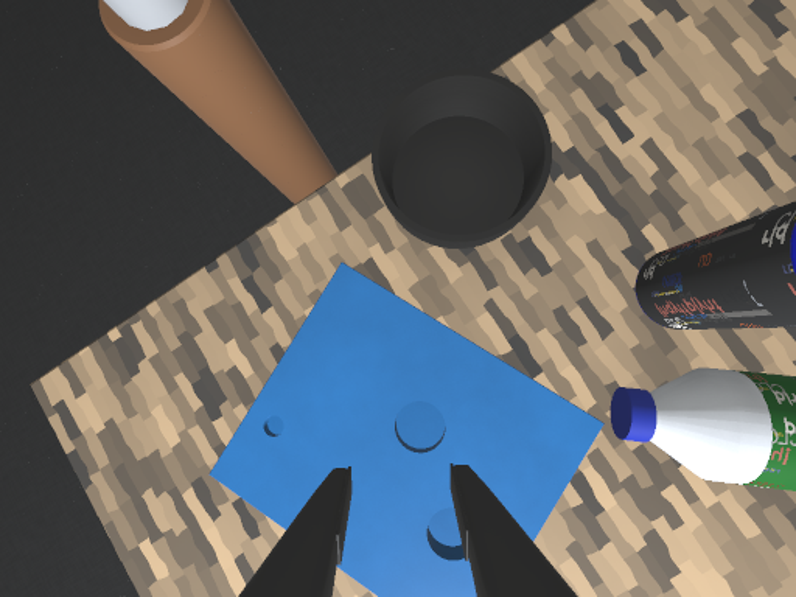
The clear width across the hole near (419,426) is 3.2 cm.
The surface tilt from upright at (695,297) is 0°.
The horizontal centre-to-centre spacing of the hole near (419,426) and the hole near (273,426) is 9.5 cm.
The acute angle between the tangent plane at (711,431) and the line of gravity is 58°.
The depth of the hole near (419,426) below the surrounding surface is 1.0 cm.
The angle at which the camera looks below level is 83°.
